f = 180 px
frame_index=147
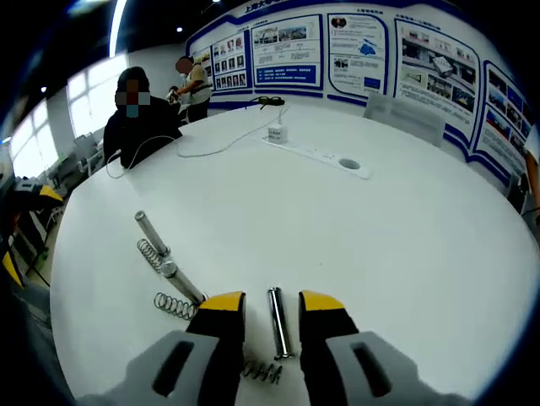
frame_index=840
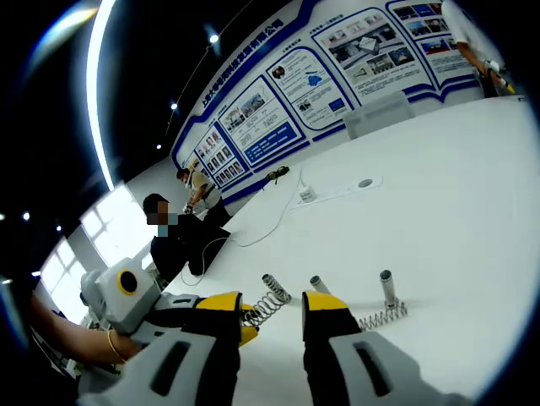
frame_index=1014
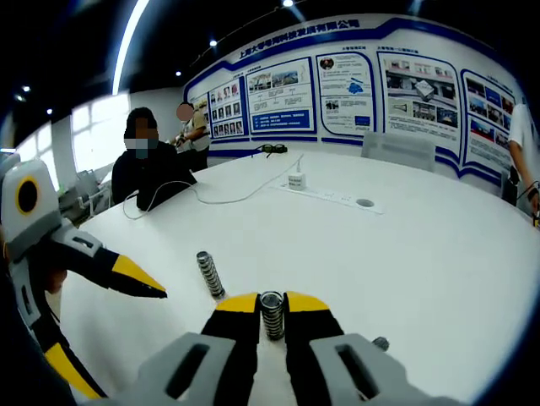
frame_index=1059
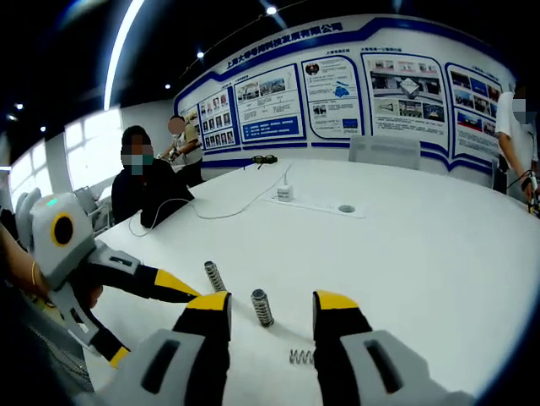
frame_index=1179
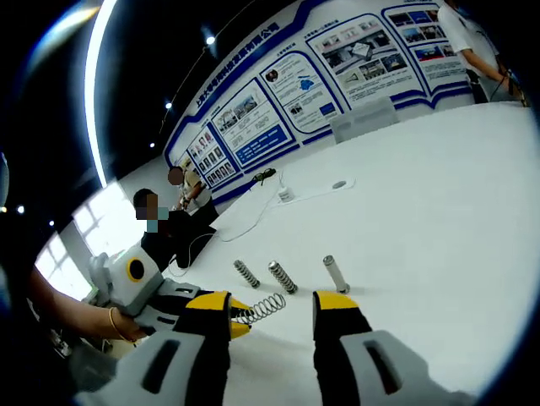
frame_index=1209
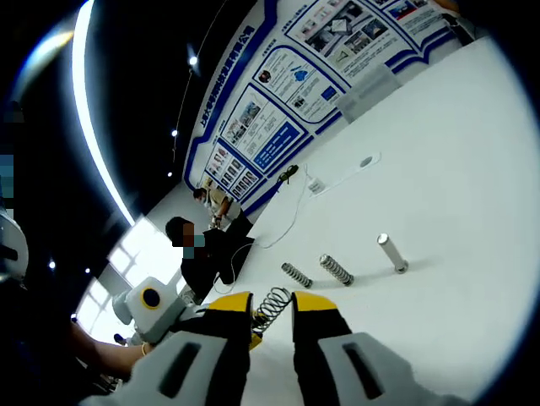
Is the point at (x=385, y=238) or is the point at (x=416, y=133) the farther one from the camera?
the point at (x=416, y=133)
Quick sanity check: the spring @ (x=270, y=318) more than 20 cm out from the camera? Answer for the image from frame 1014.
no
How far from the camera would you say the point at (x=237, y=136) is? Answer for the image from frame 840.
274.3 cm
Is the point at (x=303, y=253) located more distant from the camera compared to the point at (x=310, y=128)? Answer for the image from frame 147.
no
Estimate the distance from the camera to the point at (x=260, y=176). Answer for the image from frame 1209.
321.4 cm
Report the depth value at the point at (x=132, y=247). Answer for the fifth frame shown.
15.4 cm
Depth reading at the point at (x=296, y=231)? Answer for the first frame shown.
18.8 cm
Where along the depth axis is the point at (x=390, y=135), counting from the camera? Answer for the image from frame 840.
58.3 cm
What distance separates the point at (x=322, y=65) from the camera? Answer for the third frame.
157.2 cm
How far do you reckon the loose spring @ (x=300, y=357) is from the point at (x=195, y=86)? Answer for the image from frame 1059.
431.1 cm
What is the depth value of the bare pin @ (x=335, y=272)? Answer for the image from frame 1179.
17.0 cm
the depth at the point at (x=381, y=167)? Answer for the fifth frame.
39.9 cm
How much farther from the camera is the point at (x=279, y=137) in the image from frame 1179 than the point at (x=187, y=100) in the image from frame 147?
57.3 cm
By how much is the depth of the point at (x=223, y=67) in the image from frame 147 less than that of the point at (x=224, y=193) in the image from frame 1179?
134.2 cm
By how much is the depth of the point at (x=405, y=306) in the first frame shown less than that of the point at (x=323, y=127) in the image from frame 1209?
192.5 cm
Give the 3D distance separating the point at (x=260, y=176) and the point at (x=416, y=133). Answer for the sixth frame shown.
302.8 cm
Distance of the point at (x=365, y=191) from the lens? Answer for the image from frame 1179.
34.7 cm
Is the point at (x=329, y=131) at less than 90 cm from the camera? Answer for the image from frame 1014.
no
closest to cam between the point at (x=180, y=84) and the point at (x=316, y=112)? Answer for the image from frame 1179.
the point at (x=316, y=112)
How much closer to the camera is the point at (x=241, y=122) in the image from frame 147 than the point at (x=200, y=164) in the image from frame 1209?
316.4 cm
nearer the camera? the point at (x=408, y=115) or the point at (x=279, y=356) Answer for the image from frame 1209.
the point at (x=279, y=356)
